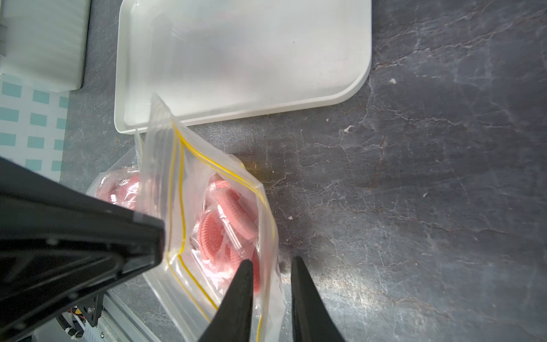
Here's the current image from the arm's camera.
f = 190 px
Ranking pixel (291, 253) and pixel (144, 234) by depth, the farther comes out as pixel (291, 253).
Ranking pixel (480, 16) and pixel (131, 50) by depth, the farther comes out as pixel (131, 50).
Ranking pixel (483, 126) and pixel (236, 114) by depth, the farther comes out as pixel (236, 114).
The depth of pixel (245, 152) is 223 mm.
